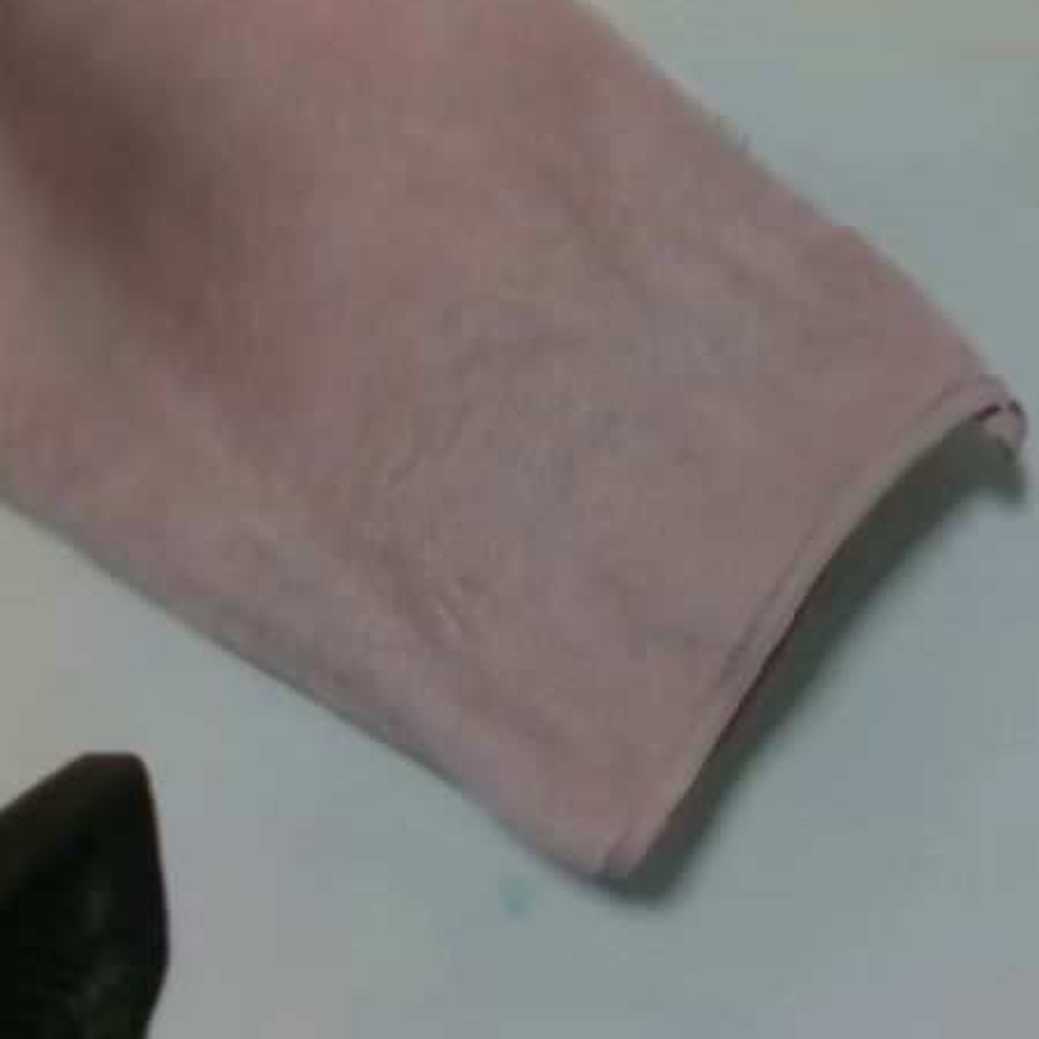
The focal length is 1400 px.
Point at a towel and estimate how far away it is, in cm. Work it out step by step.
Position in the image: (347, 294)
Edges: (179, 612), (586, 9)
Size in pixels = √((586 − 179)² + (612 − 9)²) = 728 px
True size ≈ 17.3 cm
Depth = focal length × true size / size in pixels = 1400 × 17.3 / 728 = 33.3 cm
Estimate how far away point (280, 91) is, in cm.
32.9
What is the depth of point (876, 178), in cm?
36.8
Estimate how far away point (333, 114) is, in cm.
32.9
